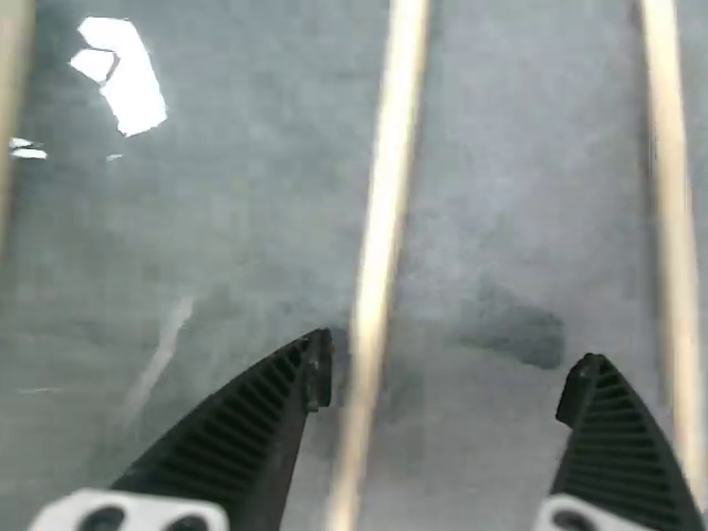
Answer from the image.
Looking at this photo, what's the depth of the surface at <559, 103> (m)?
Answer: 0.10 m
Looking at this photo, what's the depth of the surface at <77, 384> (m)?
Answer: 0.12 m
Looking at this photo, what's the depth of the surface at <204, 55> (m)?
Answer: 0.10 m
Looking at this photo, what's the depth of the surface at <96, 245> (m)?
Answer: 0.11 m
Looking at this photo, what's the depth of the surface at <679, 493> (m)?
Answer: 0.08 m
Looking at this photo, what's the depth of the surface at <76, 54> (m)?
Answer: 0.10 m
